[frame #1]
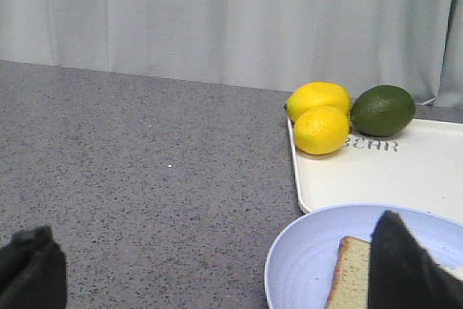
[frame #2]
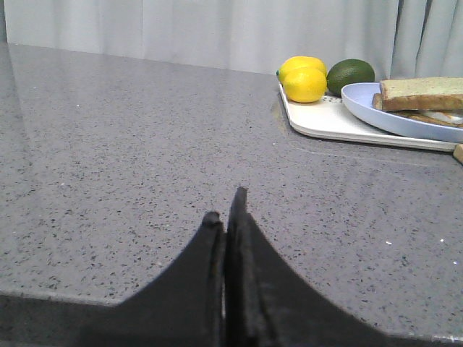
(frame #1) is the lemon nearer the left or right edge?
right
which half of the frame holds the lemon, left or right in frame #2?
right
